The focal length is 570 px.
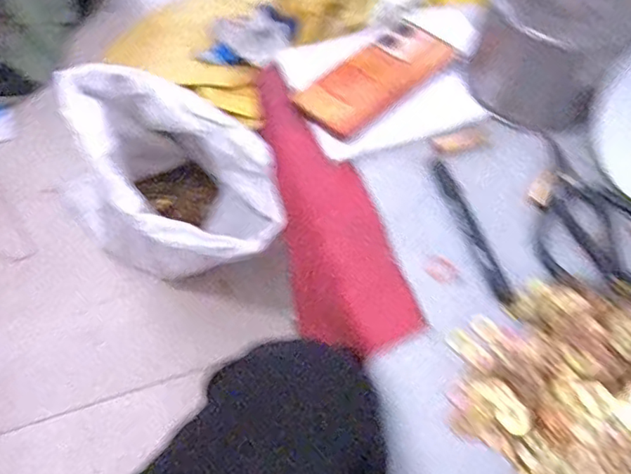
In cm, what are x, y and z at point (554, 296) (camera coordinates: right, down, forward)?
(17.2, 4.3, 40.7)

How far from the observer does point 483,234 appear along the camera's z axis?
44.9 centimetres

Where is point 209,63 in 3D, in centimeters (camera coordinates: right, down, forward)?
(-18.2, -29.8, 97.3)

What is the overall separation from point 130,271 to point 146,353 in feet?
0.495

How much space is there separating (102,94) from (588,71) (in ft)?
1.875

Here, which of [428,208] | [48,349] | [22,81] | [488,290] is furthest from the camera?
[22,81]

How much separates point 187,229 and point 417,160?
0.994 ft

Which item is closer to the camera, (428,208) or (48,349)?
(428,208)

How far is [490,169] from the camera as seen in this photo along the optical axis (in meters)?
0.480

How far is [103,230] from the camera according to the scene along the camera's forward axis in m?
0.974

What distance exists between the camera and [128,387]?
0.844 metres

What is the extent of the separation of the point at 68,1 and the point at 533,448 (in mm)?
1269

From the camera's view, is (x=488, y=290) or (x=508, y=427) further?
(x=488, y=290)

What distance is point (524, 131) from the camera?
499mm

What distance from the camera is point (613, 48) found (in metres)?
0.449

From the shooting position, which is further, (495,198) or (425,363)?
(495,198)

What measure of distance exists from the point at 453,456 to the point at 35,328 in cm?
76.0

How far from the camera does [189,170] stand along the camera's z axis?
100.2 cm

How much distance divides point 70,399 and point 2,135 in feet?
1.827

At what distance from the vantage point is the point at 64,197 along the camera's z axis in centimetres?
102.2

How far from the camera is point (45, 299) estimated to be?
3.059ft

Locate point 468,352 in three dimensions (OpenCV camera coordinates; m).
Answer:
(0.107, 0.081, 0.398)

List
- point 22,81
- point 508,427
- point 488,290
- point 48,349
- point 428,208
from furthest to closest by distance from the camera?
point 22,81, point 48,349, point 428,208, point 488,290, point 508,427
